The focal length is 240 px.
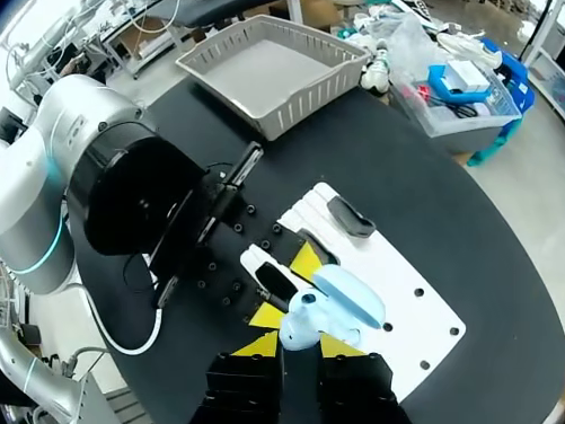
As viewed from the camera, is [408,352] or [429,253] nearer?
[408,352]

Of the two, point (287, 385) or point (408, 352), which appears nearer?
point (408, 352)

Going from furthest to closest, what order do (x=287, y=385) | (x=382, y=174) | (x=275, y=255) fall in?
(x=382, y=174) → (x=287, y=385) → (x=275, y=255)

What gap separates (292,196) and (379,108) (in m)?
0.230

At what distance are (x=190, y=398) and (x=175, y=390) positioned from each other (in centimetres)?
2.9

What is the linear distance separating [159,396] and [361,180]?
0.483 m

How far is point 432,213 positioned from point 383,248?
0.098m

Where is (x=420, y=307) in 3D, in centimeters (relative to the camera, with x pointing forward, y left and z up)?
(24.8, -17.5, -11.8)

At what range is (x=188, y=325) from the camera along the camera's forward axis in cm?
30.5

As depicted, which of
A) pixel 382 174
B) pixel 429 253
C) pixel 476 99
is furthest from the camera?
pixel 476 99

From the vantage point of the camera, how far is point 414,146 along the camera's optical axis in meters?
0.337

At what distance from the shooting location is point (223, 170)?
380 millimetres

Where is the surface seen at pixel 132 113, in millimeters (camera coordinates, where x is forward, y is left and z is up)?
(155, 122, 84)

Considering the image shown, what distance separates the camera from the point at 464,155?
0.577 meters

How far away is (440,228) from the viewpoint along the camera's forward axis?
285mm

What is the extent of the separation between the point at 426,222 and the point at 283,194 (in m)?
0.211

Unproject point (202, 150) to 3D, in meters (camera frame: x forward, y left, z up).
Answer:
(0.406, 0.145, 0.114)

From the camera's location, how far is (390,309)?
0.256 m

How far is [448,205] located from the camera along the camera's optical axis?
293mm

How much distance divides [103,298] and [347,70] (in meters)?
0.611

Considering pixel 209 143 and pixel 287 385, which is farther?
pixel 209 143

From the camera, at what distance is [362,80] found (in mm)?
673

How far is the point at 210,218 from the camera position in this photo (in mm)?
145
